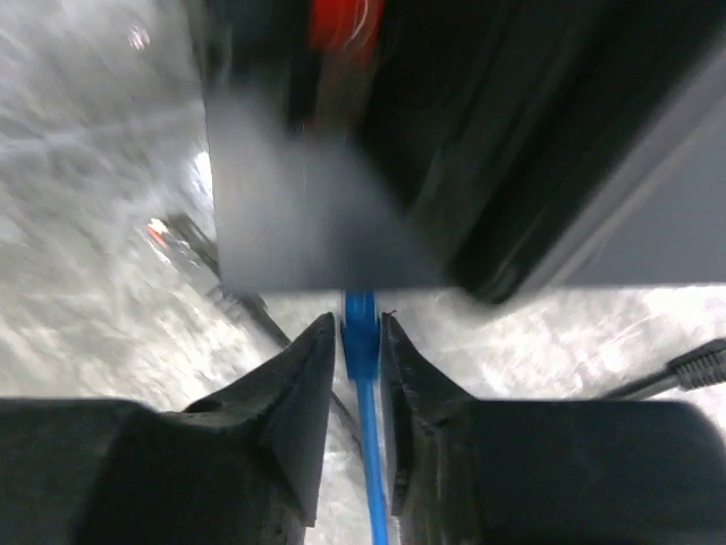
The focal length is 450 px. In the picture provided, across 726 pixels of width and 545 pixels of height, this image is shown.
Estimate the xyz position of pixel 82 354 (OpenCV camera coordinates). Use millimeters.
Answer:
(-106, 31, 162)

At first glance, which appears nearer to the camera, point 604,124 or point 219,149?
point 604,124

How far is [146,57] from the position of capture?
0.457 ft

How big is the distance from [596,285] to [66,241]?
0.182m

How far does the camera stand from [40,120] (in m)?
0.143

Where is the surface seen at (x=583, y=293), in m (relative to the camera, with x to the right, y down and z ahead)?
(0.076, 0.008, 0.160)

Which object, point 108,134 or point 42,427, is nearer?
point 42,427

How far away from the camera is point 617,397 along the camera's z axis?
0.171 metres

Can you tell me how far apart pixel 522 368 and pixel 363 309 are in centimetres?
7.0

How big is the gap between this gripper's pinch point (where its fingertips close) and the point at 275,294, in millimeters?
31

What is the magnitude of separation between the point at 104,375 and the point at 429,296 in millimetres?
123

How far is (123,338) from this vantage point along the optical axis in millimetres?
161

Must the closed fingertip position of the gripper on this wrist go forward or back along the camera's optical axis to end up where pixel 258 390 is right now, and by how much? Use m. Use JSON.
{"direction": "back", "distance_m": 0.066}

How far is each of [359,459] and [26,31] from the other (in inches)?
7.24

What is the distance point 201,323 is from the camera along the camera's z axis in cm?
16.0

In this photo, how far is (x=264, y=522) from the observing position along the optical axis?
63 millimetres

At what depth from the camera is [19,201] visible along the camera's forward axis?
0.489 feet

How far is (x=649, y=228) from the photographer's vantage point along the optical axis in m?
0.139

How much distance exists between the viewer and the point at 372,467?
0.164m

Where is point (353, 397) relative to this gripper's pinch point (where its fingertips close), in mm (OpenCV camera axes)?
(-2, 30, 19)

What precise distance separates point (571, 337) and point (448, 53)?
0.493ft

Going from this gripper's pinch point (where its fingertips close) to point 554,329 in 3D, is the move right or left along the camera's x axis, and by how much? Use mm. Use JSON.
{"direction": "right", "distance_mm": 73}

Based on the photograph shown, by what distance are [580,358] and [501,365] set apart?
0.097 feet

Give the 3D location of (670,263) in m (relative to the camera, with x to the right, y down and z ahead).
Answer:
(0.102, -0.002, 0.150)

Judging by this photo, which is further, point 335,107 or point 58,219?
point 58,219
